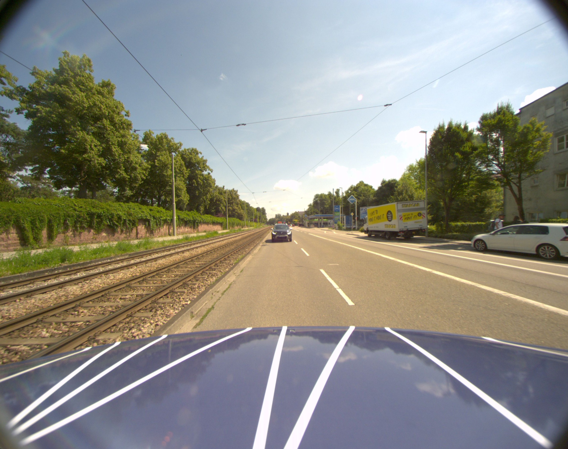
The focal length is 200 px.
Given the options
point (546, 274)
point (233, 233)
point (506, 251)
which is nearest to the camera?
point (546, 274)

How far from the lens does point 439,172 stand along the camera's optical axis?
59.0 ft

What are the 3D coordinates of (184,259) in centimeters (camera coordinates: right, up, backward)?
(-511, -167, -1017)

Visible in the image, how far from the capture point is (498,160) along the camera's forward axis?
14512mm

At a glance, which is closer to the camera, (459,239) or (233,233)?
(459,239)

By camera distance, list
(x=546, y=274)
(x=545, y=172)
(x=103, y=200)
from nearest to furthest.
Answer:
(x=546, y=274) → (x=545, y=172) → (x=103, y=200)

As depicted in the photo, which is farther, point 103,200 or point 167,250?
point 103,200

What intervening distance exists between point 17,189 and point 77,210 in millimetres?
47710

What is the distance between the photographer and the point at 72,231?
13.6m

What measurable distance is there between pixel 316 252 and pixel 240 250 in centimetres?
490

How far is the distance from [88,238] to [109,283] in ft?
41.0

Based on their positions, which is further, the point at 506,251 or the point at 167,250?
the point at 167,250

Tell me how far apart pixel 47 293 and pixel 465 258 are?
48.9ft

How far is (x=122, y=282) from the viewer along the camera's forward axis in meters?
6.24

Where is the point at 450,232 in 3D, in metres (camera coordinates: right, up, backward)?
(16.09, -0.57, -19.43)

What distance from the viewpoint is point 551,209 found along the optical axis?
15271 millimetres

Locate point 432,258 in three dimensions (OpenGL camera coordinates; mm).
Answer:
(6754, -1465, -9145)

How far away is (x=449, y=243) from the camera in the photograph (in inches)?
594

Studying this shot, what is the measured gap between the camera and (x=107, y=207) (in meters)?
15.9

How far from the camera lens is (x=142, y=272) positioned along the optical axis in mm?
7458

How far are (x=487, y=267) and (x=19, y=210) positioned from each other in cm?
2247

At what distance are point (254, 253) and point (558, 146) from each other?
24.1m

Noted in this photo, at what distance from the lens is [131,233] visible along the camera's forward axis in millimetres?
18192
